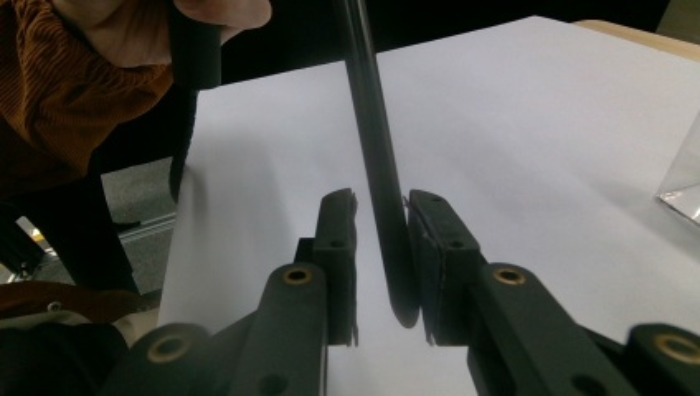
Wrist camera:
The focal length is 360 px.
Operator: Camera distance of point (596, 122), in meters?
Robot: 0.294
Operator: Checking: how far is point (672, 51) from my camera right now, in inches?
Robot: 16.7
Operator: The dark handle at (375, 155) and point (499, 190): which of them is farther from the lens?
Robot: point (499, 190)
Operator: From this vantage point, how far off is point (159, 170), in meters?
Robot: 1.639
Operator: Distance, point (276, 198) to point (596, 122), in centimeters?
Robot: 26.8
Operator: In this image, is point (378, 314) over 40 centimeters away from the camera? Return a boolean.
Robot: false
